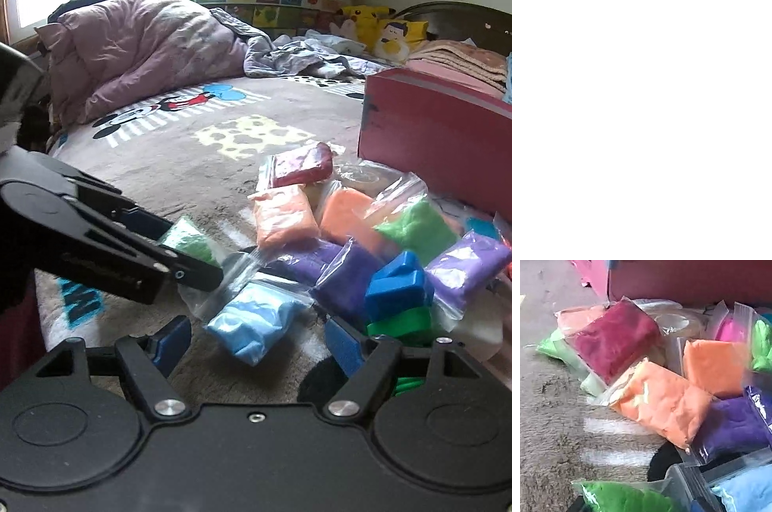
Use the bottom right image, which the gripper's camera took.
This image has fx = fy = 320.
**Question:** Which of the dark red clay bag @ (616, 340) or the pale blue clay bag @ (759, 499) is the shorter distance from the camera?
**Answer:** pale blue clay bag

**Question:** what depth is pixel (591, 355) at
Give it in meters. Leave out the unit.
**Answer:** 0.212

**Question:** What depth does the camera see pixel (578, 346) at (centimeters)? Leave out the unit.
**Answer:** 21.5

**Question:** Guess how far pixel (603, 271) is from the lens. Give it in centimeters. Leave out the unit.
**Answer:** 30.6

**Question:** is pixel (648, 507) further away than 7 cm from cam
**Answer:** Yes

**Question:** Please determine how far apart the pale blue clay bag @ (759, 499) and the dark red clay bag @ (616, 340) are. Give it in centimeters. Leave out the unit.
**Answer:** 13.5

